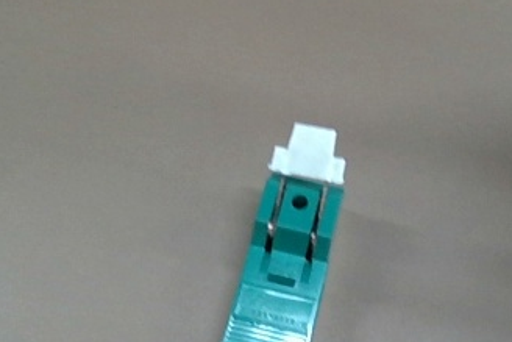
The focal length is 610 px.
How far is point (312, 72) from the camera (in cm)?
41.3
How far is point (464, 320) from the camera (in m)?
0.338
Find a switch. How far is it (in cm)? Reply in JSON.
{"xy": [284, 261], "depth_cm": 31.6}
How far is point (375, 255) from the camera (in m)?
0.354
